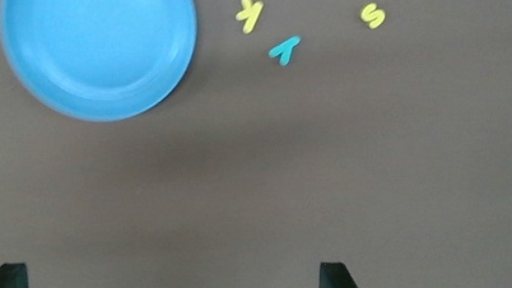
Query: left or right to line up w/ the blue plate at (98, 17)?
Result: I'd say left.
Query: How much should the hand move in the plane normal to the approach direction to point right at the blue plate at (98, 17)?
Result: Move the gripper 4.1 inches to the left and 4.1 inches up.
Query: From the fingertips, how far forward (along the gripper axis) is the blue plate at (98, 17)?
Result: About 14.3 inches.
